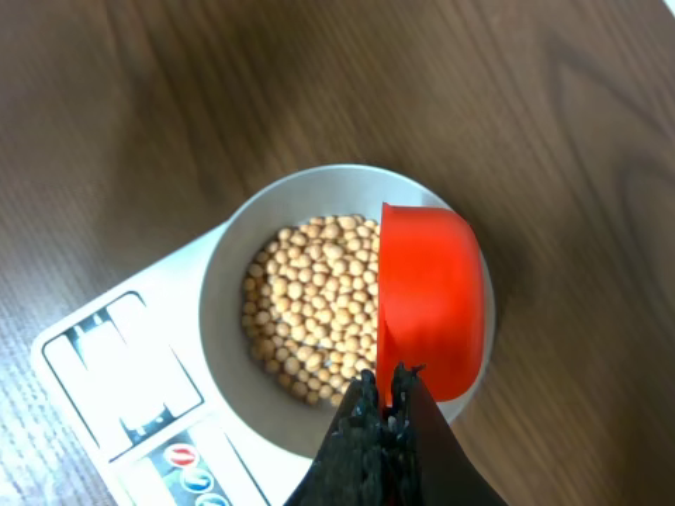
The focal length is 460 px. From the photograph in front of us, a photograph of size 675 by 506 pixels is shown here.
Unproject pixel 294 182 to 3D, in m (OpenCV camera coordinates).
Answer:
(-0.017, -0.029, 0.190)

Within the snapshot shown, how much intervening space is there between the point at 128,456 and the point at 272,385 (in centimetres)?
8.6

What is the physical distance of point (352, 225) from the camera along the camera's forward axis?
0.222 metres

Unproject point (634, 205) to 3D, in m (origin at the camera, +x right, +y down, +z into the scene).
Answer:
(0.200, -0.032, 0.291)

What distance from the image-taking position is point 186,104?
276 millimetres

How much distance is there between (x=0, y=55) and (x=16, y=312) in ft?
0.479

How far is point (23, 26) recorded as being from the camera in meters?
0.274

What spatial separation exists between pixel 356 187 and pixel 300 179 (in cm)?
2.7

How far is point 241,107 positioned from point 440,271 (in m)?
0.196

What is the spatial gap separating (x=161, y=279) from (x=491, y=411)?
201mm

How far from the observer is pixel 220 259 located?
188 millimetres

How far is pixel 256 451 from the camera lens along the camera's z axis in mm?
233

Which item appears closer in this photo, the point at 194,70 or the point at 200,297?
the point at 200,297

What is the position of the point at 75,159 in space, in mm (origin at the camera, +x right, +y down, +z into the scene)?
(-147, -53, 266)

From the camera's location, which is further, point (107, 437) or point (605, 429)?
point (605, 429)

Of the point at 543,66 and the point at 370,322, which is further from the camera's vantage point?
the point at 543,66

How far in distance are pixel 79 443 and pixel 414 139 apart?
0.253 m

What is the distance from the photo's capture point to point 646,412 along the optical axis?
27.4cm

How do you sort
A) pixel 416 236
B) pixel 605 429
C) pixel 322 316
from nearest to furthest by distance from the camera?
pixel 416 236 < pixel 322 316 < pixel 605 429

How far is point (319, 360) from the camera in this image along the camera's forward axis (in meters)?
0.213

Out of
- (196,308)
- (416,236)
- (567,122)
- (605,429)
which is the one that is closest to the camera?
(416,236)

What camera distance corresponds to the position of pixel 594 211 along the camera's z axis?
0.946 feet

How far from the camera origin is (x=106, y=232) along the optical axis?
0.263 meters
